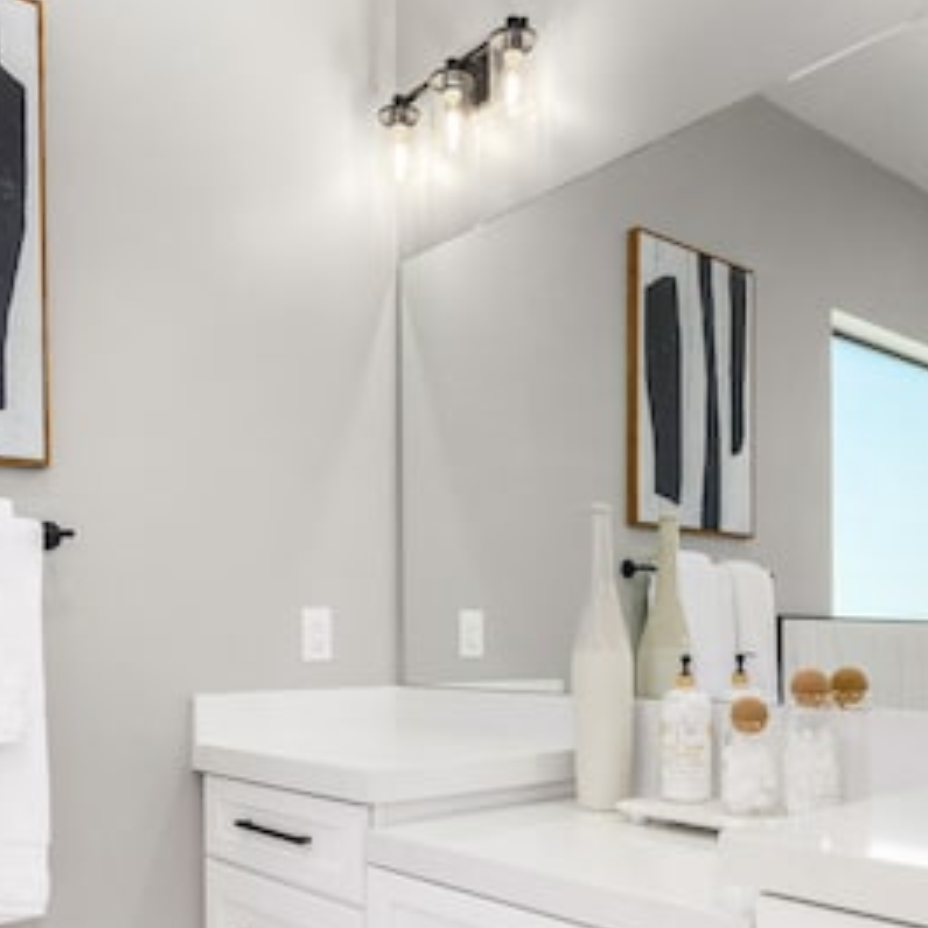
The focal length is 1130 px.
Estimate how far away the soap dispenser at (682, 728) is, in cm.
177.4
